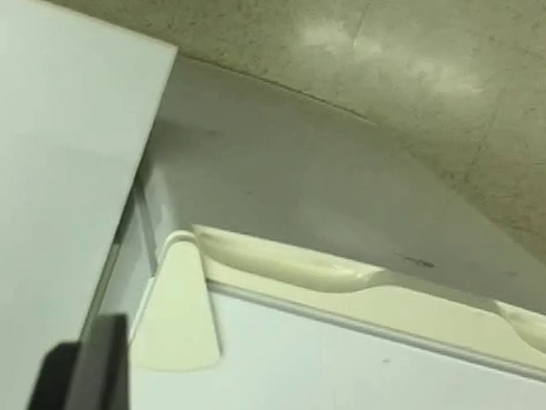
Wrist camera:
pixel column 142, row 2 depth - 156.2 cm
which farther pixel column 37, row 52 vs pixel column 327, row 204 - pixel column 327, row 204
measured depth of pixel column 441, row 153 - 176.1 cm
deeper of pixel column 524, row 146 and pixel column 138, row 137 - pixel column 524, row 146
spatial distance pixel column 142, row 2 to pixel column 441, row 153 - 65.7 cm
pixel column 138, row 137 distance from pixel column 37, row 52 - 12.1 cm
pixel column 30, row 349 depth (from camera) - 87.7 cm
